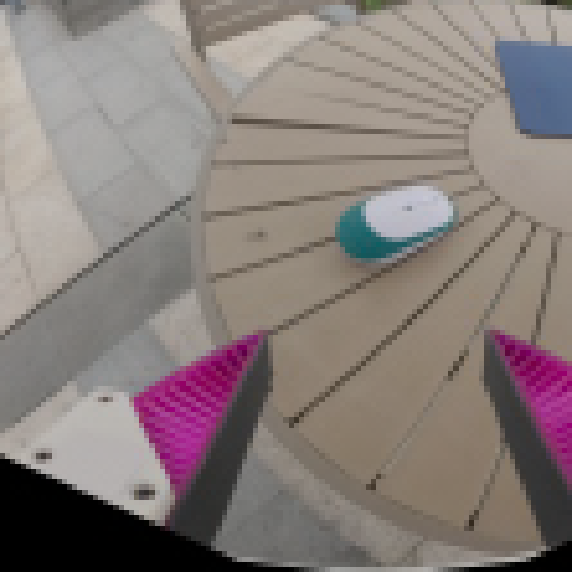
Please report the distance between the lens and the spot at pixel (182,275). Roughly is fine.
134 cm
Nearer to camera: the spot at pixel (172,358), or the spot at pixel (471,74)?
The spot at pixel (471,74)
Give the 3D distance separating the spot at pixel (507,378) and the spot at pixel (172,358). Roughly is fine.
116 cm
